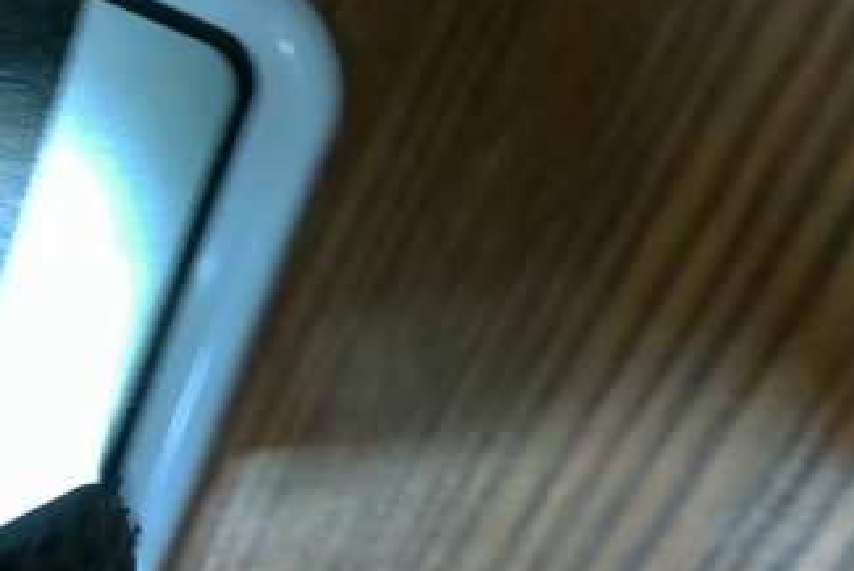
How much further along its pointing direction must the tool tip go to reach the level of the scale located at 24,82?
Roughly 0.007 m
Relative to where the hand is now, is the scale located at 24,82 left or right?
Left
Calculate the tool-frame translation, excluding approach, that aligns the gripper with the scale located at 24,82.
Left 0.048 m / up 0.050 m
